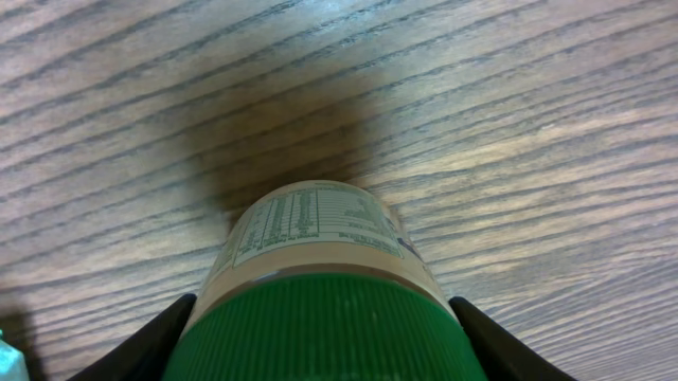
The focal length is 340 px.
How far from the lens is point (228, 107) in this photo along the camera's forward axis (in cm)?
11.2

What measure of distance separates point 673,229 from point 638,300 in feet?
0.115

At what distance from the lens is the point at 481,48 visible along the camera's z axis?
0.113m

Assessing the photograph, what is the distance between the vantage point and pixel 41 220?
11.8 cm

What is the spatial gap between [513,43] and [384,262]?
0.091m

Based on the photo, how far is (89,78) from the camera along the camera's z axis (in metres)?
0.105

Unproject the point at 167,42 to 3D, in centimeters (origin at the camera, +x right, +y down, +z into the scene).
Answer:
(-5.1, -4.5, 10.4)

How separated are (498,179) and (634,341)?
0.376 ft

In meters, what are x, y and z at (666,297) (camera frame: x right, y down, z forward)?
(0.149, 0.049, 0.154)

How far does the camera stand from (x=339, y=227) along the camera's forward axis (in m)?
0.079

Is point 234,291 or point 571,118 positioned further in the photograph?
point 571,118

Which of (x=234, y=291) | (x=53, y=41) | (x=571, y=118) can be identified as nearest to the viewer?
(x=234, y=291)

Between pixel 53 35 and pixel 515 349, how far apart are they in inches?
5.68

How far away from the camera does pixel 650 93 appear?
0.123m

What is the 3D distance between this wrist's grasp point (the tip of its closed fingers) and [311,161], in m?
0.052

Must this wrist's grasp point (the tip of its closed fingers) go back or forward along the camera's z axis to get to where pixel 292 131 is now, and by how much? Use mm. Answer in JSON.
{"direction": "forward", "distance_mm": 21}

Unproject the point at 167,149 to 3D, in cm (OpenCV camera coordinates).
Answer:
(-5.6, -1.3, 11.4)

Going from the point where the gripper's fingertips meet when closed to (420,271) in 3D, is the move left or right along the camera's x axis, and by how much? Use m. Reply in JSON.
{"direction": "right", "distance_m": 0.019}

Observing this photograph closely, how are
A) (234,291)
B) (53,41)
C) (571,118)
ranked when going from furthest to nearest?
(571,118), (53,41), (234,291)

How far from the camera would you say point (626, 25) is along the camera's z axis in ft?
0.376

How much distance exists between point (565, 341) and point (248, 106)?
0.172m

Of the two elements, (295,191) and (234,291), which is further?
(295,191)

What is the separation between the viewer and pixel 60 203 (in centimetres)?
11.7

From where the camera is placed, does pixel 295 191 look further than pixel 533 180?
No

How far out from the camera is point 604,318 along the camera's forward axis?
155 millimetres

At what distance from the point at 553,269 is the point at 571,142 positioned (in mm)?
54

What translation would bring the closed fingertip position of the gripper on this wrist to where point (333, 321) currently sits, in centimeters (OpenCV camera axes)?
(0.0, -1.4, -4.0)
